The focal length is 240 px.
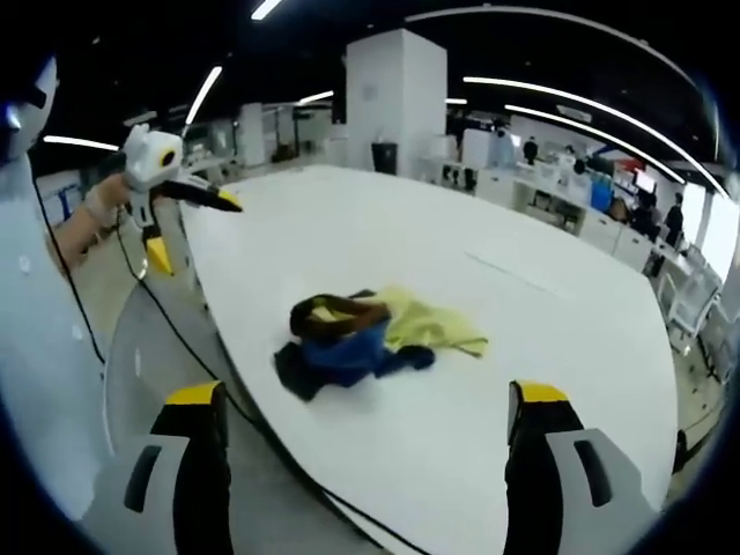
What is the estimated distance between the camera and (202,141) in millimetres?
4797

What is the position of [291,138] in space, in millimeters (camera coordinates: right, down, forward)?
(-2328, -4424, 6617)

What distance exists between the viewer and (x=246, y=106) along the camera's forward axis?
513.5 cm

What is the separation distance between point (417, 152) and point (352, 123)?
1056 millimetres

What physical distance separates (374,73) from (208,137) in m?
5.198

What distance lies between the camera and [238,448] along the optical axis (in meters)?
0.213

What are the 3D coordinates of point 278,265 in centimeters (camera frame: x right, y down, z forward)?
(-20.6, -3.0, 55.2)

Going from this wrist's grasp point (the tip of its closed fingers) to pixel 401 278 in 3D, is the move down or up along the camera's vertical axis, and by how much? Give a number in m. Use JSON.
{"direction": "up", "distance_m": 0.055}

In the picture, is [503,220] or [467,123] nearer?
[503,220]

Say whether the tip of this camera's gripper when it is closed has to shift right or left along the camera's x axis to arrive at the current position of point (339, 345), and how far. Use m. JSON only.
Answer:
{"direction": "left", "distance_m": 0.040}

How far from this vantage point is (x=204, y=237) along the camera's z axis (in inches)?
28.16

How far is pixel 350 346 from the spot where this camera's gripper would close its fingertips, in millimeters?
140

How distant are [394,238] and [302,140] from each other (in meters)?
7.872

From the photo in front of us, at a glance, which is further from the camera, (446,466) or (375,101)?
(375,101)

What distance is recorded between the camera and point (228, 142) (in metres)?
5.345

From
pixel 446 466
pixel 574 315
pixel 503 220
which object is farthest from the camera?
pixel 503 220

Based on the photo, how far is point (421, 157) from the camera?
2702 millimetres

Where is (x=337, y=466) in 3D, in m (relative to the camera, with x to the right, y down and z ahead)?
(-0.031, 0.205, 0.208)

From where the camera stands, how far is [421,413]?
264mm

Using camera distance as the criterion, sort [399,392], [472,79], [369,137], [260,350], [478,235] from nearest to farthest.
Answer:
[399,392]
[260,350]
[478,235]
[369,137]
[472,79]

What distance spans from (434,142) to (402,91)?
744 millimetres

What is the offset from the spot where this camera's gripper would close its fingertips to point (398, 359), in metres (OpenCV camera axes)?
(0.033, 0.054, 0.189)

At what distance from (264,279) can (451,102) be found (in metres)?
8.278

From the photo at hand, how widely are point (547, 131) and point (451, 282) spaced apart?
7955mm

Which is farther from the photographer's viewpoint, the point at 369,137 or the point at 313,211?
the point at 369,137

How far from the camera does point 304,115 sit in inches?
253.03

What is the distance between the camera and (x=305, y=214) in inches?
33.24
